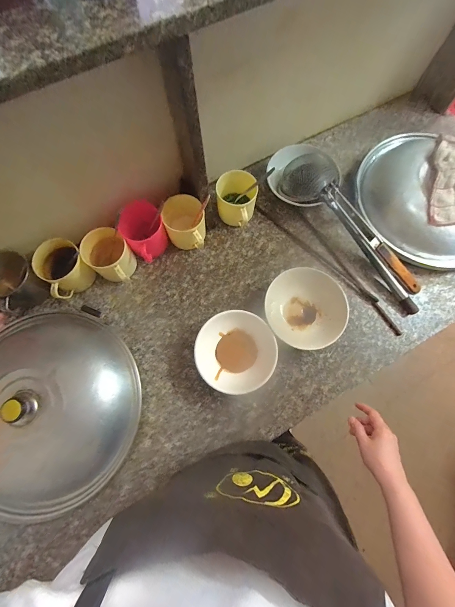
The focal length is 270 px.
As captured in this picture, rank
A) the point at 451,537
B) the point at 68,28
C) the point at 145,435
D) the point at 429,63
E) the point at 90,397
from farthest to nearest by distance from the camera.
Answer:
the point at 451,537 > the point at 429,63 > the point at 145,435 > the point at 90,397 > the point at 68,28

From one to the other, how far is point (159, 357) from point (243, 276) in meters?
0.282

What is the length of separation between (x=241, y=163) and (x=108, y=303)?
24.42 inches

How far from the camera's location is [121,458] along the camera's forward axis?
0.558m

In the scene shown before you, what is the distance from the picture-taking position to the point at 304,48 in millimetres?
740

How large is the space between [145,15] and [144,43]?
0.078ft

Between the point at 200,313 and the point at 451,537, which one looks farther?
the point at 451,537

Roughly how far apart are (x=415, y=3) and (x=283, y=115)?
0.382 meters

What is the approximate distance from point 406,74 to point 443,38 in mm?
99

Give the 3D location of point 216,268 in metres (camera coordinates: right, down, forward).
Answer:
(-0.029, -0.091, 0.705)

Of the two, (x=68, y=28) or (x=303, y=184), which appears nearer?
(x=68, y=28)

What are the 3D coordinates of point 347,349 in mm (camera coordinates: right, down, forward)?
(283, 110, 647)

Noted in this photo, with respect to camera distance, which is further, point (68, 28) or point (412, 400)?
point (412, 400)

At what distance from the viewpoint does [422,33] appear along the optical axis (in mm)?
741

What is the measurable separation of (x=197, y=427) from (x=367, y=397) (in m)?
1.279

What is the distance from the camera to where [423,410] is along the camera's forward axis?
144.6 centimetres

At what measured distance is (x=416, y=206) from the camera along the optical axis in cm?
66.2

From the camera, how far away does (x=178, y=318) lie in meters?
0.663

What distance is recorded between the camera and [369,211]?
29.74 inches

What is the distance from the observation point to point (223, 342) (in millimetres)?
634

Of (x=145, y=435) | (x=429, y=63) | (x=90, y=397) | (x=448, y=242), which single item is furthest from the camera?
(x=429, y=63)

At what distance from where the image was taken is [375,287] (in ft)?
2.279

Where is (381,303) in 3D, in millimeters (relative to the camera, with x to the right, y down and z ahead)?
(383, 0, 682)
